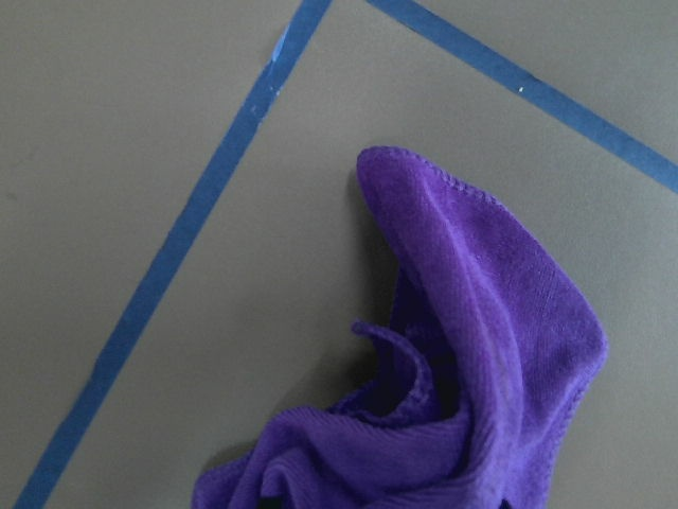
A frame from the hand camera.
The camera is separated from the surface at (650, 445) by 21.2 centimetres.
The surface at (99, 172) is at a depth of 18.9 centimetres.
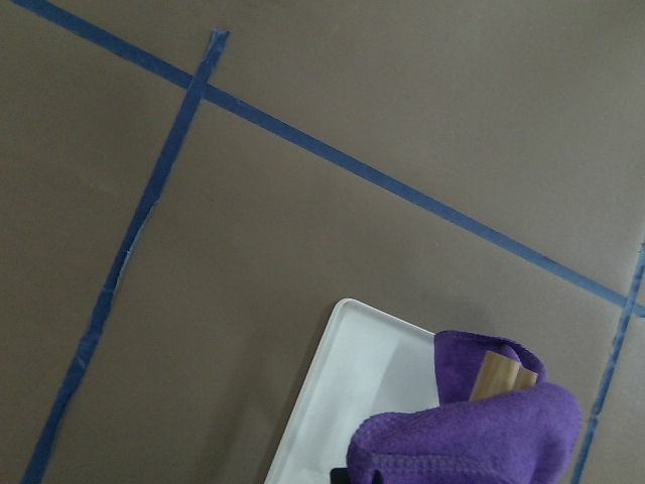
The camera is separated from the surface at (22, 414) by 26.9 centimetres.
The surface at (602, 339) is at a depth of 40.8 centimetres.
